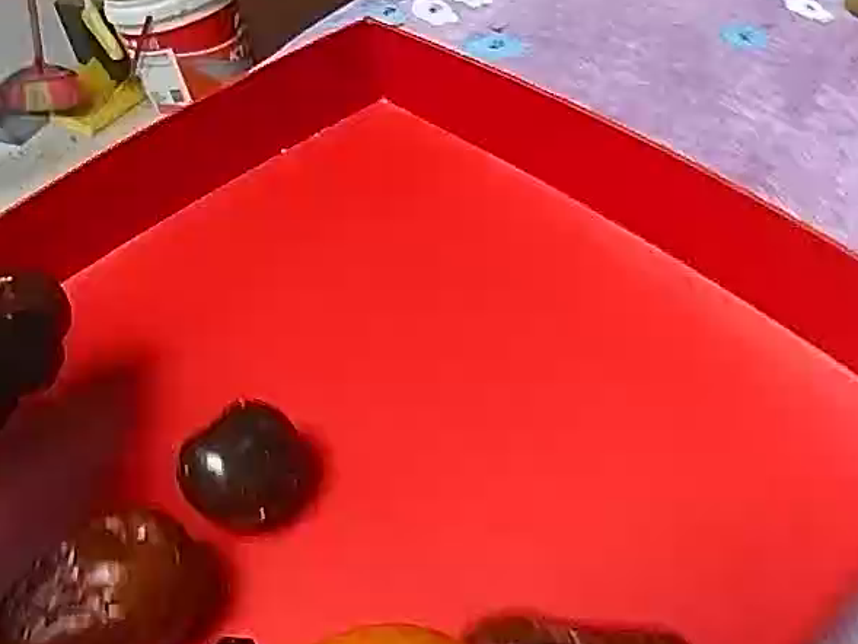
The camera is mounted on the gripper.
To reach the dark fruit @ (243, 469), does the red tray @ (576, 378) need to go left or right, judging by the image? Left
Is the dark fruit @ (243, 469) under 3.9 centimetres wide? True or false? True
